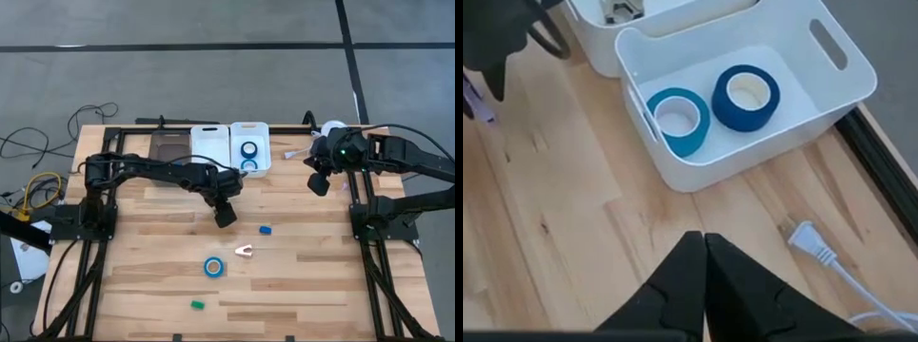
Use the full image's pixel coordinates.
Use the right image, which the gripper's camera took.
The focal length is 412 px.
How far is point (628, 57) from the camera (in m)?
0.357
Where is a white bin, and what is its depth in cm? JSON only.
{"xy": [831, 47], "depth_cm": 39.7}
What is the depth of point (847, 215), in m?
0.381
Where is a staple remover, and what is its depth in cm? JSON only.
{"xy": [624, 3], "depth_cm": 42.2}
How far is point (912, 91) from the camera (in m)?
1.500
